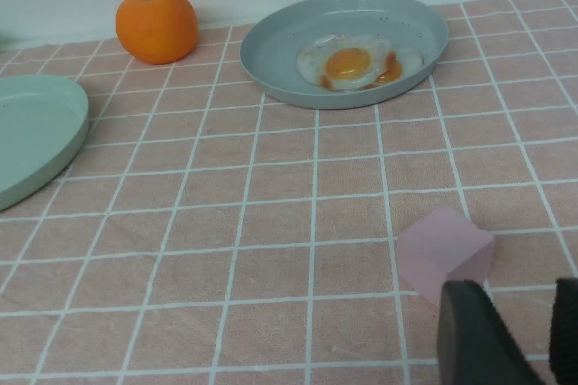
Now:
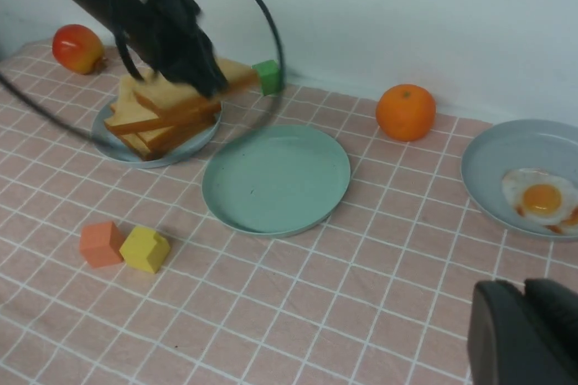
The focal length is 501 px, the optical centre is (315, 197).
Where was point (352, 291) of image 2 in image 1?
[112, 247]
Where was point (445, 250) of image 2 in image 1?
[245, 155]
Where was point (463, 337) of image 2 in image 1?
[291, 246]
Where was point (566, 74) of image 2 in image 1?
out of view
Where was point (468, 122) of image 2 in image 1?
[244, 27]
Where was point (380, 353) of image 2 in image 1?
[168, 313]
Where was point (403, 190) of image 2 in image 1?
[175, 110]
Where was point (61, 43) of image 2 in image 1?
out of view
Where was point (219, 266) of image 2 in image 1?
out of view
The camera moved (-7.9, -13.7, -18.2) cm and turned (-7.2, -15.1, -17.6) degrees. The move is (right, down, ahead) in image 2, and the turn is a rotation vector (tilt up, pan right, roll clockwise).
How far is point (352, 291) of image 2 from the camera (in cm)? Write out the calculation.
Match in image 1: (112, 247)
Lens distortion: small
With the camera's turn undone = (112, 247) rotated by (7.2, 15.1, 17.6) degrees = (256, 143)
Shift in y = 143 - 291 = -148 px
Pixels from centre = 143 - 197 = -54 px
Depth = (focal length · move down - pixels from centre · move ahead) / shift = (501 · (-13.7) - (-54) · (-18.2)) / (-148) = (-6863.7 - 982.8) / (-148) = -7846.5 / (-148) = 53.0 cm
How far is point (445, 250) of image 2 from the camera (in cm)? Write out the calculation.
Match in image 1: (245, 155)
Lens distortion: small
With the camera's turn undone = (245, 155) rotated by (7.2, 15.1, 17.6) degrees = (402, 92)
Shift in y = 92 - 250 = -158 px
Pixels from centre = 92 - 197 = -105 px
Depth = (focal length · move down - pixels from centre · move ahead) / shift = (501 · (-13.7) - (-105) · (-18.2)) / (-158) = (-6863.7 - 1911) / (-158) = -8774.7 / (-158) = 55.5 cm
